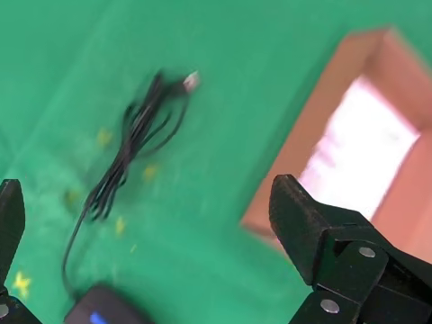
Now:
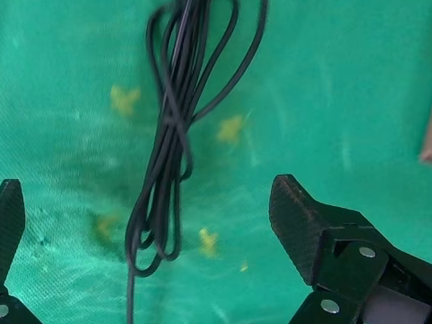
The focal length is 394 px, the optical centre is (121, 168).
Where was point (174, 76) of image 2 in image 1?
[131, 136]
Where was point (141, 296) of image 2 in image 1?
[76, 241]
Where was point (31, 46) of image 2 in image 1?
[71, 96]
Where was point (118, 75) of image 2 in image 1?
[106, 122]
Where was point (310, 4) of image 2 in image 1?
[205, 126]
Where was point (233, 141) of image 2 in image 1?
[149, 177]
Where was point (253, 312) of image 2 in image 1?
[130, 274]
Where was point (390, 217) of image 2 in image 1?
[216, 248]
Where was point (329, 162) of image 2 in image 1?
[193, 207]
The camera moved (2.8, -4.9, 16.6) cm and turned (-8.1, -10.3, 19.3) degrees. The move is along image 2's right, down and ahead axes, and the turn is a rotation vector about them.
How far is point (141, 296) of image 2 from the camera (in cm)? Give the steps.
Match in image 1: (76, 241)
Lens distortion: small
Corrected for the turn = (76, 241) rotated by (8.1, 10.3, -19.3) degrees = (163, 184)
Shift in y = 184 - 296 = -112 px
Pixels from centre = 184 - 168 = 16 px
Depth = (focal length × move down - pixels from centre × move ahead) / shift = (394 × (-4.9) - 16 × 16.6) / (-112) = (-1930.6 - 265.6) / (-112) = -2196.2 / (-112) = 19.6 cm
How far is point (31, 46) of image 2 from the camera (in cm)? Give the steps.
Match in image 1: (71, 96)
Lens distortion: small
Corrected for the turn = (71, 96) rotated by (8.1, 10.3, -19.3) degrees = (110, 48)
Shift in x = 110 - 31 = 79 px
Pixels from centre = 110 - 121 = -11 px
Depth = (focal length × move right - pixels from centre × move ahead) / shift = (394 × 2.8 - (-11) × 16.6) / 79 = (1103.2 - (-182.6)) / 79 = 1285.8 / 79 = 16.3 cm
